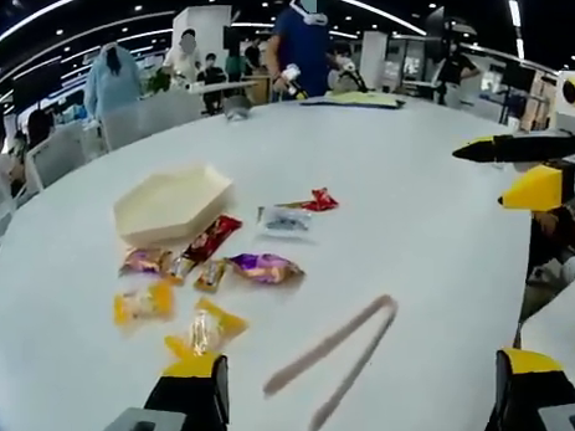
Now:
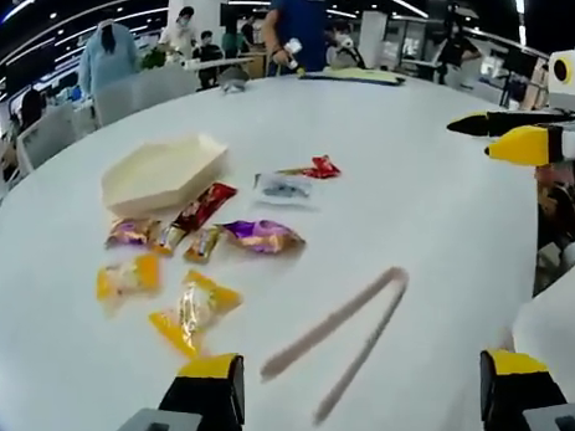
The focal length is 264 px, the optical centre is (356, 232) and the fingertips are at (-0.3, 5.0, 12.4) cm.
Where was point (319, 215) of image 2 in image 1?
[318, 248]
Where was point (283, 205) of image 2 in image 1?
[284, 238]
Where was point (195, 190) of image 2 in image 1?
[203, 223]
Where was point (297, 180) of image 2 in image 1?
[297, 213]
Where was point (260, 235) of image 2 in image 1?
[263, 267]
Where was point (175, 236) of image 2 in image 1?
[186, 266]
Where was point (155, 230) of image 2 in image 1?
[167, 260]
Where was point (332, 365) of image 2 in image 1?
[326, 382]
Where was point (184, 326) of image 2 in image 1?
[196, 347]
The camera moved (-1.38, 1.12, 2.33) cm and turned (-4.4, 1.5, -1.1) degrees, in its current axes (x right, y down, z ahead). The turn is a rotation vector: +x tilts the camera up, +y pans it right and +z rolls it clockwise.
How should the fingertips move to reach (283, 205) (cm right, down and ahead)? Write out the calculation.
Match in image 1: (284, 238)
Lens distortion: too large to triangulate
Depth by eye ≈ 29.6 cm
Right of the camera ≈ -8.5 cm
Down from the camera ≈ -3.2 cm
Offset = (right, down, depth) − fingertips = (-8.5, -3.2, 29.6) − (-0.3, 5.0, 12.4) = (-8.2, -8.2, 17.2) cm
Would the fingertips close on that exact spot? no
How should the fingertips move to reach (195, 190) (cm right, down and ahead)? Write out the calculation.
Match in image 1: (203, 223)
Lens distortion: too large to triangulate
Depth by eye ≈ 27.8 cm
Right of the camera ≈ -19.9 cm
Down from the camera ≈ -5.2 cm
Offset = (right, down, depth) − fingertips = (-19.9, -5.2, 27.8) − (-0.3, 5.0, 12.4) = (-19.6, -10.2, 15.4) cm
Would the fingertips close on that exact spot? no
